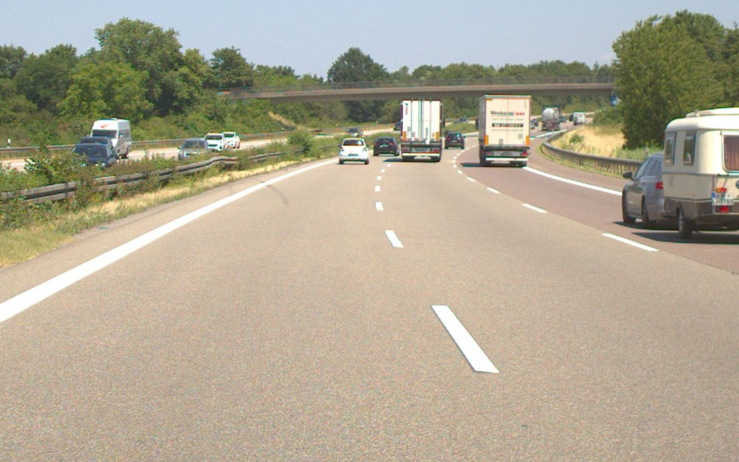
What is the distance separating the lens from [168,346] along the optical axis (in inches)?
640

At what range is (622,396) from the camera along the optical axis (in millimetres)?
13434

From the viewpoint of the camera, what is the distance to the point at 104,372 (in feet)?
47.2

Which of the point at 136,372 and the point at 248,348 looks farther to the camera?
the point at 248,348

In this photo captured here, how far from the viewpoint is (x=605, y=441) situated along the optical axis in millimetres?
11292

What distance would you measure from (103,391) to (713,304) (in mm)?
9153

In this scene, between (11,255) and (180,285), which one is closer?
(180,285)

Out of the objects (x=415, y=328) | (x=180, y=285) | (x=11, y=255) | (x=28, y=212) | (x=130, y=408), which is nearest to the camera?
(x=130, y=408)

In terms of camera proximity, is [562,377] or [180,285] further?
[180,285]

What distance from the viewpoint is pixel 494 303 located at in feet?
69.1

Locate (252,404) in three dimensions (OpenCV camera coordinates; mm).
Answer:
(-680, 1001, 12665)

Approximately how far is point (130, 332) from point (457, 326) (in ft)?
9.09

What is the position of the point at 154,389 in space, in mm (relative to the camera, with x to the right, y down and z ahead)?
(-1324, 968, 13398)

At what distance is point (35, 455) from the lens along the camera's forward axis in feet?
34.7

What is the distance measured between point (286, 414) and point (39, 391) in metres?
1.88

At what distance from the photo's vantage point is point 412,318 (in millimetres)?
19219

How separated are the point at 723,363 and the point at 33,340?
5218mm

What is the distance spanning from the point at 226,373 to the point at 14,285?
9007 mm

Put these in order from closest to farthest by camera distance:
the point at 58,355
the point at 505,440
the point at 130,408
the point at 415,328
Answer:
1. the point at 505,440
2. the point at 130,408
3. the point at 58,355
4. the point at 415,328

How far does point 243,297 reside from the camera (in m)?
21.2

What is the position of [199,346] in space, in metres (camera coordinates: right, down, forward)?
(-1.27, 0.86, 16.30)

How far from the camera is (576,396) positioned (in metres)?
13.4

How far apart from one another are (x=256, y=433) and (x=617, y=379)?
3661mm
